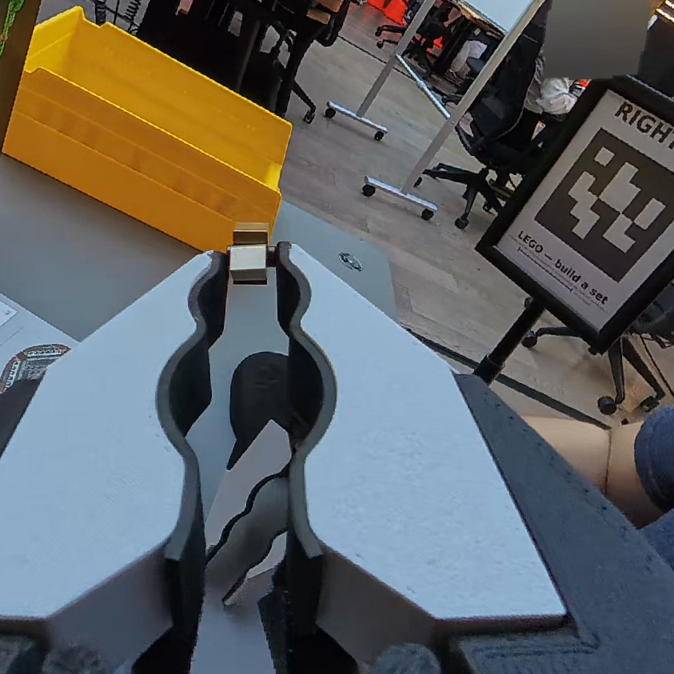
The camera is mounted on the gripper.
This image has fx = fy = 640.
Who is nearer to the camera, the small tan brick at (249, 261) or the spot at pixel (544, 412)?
The small tan brick at (249, 261).
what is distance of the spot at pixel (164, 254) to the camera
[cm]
61.0 cm.
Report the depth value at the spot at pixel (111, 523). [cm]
7.2 cm.
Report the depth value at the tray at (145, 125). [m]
0.564 m.
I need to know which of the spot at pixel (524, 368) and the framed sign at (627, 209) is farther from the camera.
The spot at pixel (524, 368).
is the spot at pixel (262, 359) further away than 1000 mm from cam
No.
